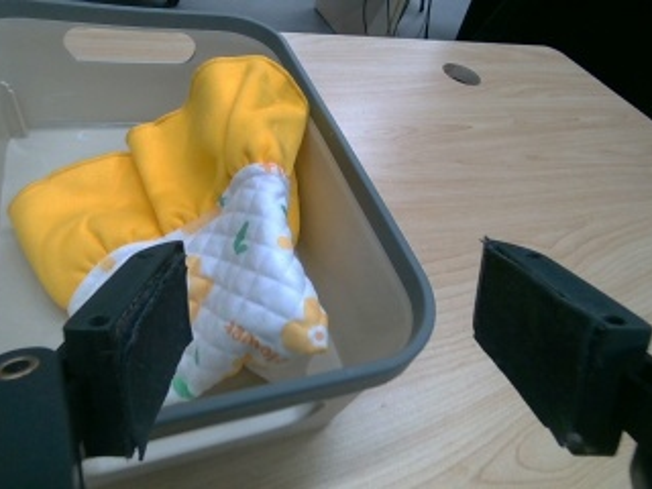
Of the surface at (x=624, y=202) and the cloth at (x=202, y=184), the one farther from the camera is the surface at (x=624, y=202).
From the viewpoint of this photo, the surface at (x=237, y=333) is 0.17 meters away.
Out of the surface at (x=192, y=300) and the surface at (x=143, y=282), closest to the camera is the surface at (x=143, y=282).
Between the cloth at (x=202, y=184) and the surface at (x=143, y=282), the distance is 0.16 meters.
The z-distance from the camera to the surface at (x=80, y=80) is 0.29 meters.
